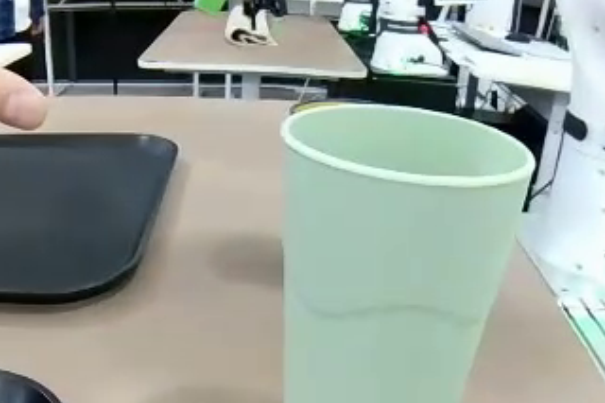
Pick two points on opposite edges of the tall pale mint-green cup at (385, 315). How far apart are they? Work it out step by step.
Actual size ≈ 7.2 cm
Opposite edges: (286, 315), (486, 315)
Size in pixels = 486 - 286 = 200 px
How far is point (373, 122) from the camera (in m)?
0.264
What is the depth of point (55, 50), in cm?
448.7
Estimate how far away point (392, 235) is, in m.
0.205
